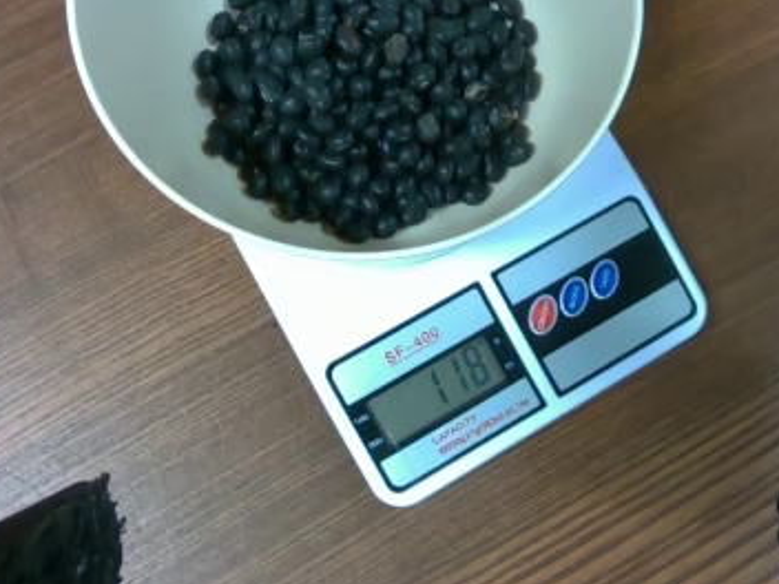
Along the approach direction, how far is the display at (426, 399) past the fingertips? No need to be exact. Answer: ~15 cm
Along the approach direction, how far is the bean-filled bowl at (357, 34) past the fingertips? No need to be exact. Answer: ~20 cm
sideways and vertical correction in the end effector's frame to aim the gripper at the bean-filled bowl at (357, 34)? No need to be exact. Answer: 4 cm to the left; 4 cm up
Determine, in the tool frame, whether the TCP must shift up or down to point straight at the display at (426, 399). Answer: down
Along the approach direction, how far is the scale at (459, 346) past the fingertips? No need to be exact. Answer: ~17 cm
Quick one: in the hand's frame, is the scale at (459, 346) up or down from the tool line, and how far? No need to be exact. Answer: 8 cm down
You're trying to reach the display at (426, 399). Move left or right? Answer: left
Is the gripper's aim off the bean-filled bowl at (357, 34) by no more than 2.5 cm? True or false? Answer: false
